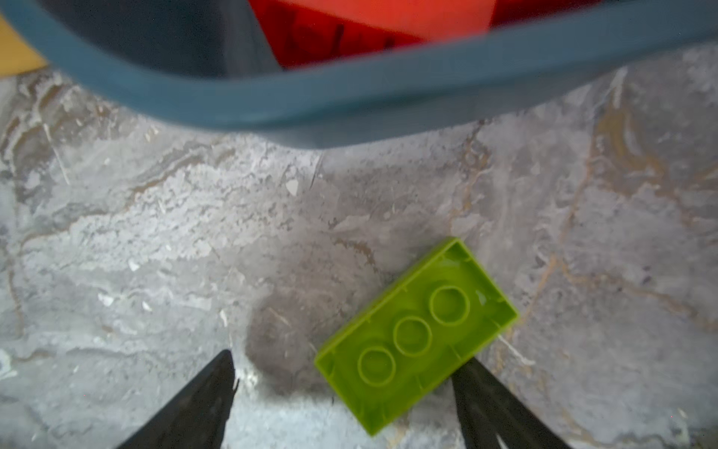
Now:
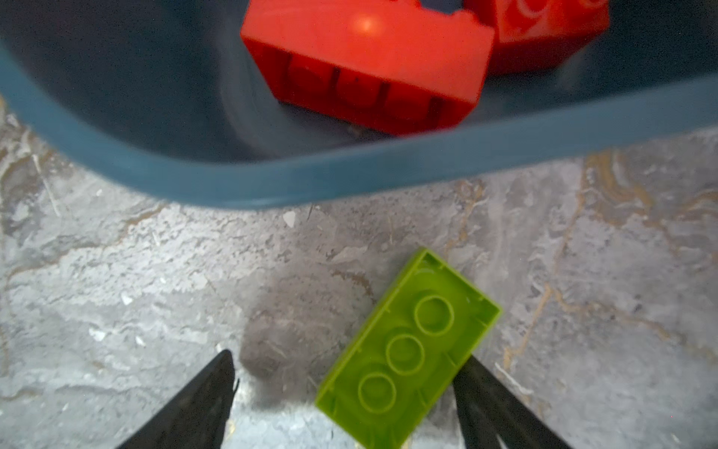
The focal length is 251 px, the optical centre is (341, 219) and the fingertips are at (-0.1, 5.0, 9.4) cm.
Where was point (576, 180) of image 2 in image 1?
[586, 149]
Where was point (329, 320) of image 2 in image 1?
[331, 288]
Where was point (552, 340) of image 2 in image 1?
[556, 311]
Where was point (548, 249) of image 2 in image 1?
[554, 219]
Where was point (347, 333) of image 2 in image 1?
[348, 302]
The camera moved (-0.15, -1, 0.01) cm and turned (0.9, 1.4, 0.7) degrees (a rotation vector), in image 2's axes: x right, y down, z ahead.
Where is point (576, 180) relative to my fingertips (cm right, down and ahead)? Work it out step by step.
In image 1: (586, 149)
Lens distortion: small
With the camera's turn undone = (586, 149) rotated by (-0.9, -1.4, -0.7) degrees = (572, 152)
Shift in y = 152 - 180 = -28 px
Pixels from centre = 152 - 219 = -67 px
Depth = (focal length * move down - pixels from centre * move ahead) / shift = (251 * (-1) - (-67) * 0.01) / (-28) = (-251 - (-0.67)) / (-28) = -250.33 / (-28) = 8.9 cm
Right of the camera = (x - centre x) * depth / focal length = (576 - 341) * 8.9 / 251 = 8.3 cm
Down from the camera = (y - centre y) * depth / focal length = (180 - 219) * 8.9 / 251 = -1.4 cm
From the fingertips = (right, down, depth) - fingertips = (8.3, -1.4, 8.9) - (-0.1, 5.0, 9.4) = (8.4, -6.4, -0.5) cm
Between the fingers? no
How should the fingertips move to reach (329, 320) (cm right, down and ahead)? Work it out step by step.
In image 1: (331, 288)
Lens distortion: small
With the camera's turn undone = (331, 288) rotated by (-0.9, -1.4, -0.7) degrees = (326, 293)
Shift in y = 293 - 320 = -27 px
Pixels from centre = 293 - 219 = 74 px
Depth = (focal length * move down - pixels from centre * move ahead) / shift = (251 * (-1) - 74 * 0.01) / (-27) = (-251 - 0.74) / (-27) = -251.74 / (-27) = 9.3 cm
Right of the camera ≈ -0.5 cm
Down from the camera ≈ 3.5 cm
From the fingertips = (right, down, depth) - fingertips = (-0.5, 3.5, 9.3) - (-0.1, 5.0, 9.4) = (-0.4, -1.5, -0.1) cm
Between the fingers? maybe
